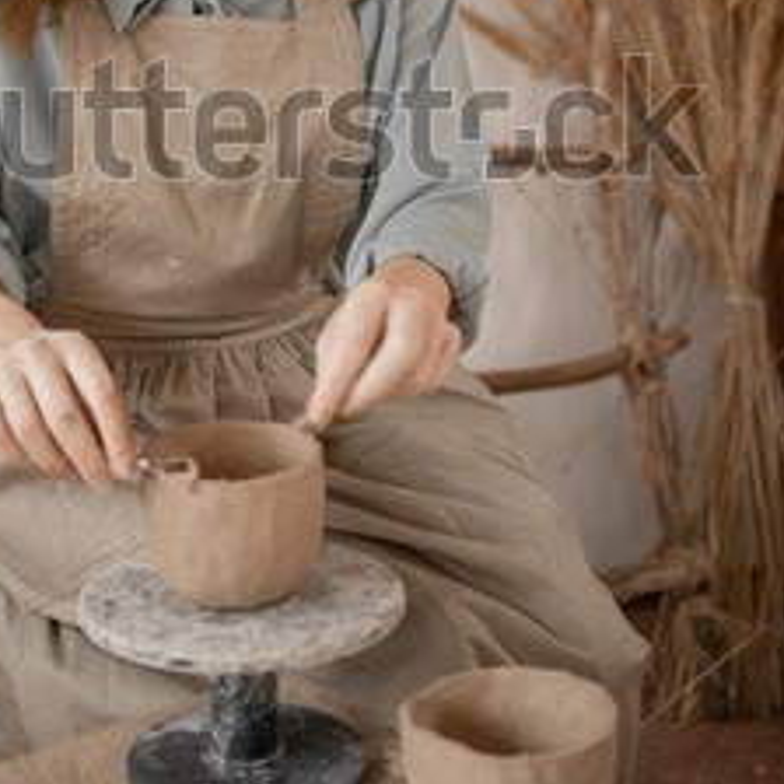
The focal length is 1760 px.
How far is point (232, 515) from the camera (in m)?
1.07
